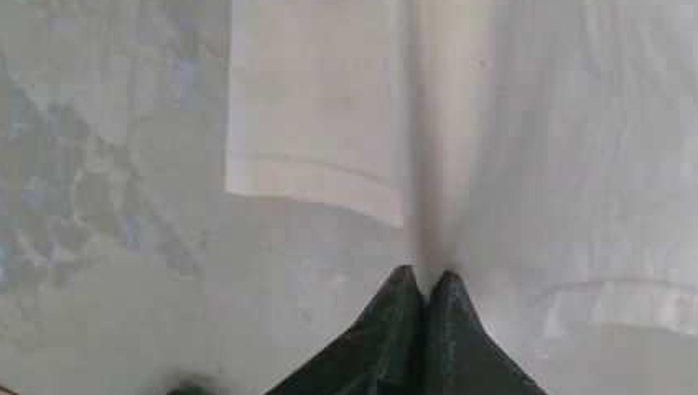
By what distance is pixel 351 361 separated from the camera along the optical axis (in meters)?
0.096

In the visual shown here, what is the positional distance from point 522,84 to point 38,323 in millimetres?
252

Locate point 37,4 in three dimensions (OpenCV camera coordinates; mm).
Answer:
(-123, -78, 304)

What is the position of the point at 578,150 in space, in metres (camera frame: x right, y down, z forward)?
(0.089, -0.018, 0.265)

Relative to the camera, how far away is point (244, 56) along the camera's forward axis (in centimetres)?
29.0

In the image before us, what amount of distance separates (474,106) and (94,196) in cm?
17.2

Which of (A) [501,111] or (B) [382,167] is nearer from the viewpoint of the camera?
(A) [501,111]

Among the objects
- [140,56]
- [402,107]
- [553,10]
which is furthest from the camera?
[140,56]

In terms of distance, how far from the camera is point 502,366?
3.61 inches

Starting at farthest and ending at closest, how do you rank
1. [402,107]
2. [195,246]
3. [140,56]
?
[195,246], [140,56], [402,107]

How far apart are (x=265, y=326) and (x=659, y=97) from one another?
0.645 feet

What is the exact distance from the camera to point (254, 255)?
32.1 cm

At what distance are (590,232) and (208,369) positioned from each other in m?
0.187

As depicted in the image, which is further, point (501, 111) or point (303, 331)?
point (303, 331)

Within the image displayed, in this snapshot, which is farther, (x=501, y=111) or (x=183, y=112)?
(x=183, y=112)

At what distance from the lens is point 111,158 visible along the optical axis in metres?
0.321

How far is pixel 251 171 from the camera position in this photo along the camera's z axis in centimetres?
30.7

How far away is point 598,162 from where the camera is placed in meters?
0.266

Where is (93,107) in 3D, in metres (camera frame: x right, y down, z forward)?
(-0.105, -0.038, 0.315)

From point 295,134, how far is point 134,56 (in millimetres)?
72

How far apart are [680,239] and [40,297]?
28.7 centimetres

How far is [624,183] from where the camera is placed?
0.267m

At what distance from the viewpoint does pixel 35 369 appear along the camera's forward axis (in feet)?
1.216
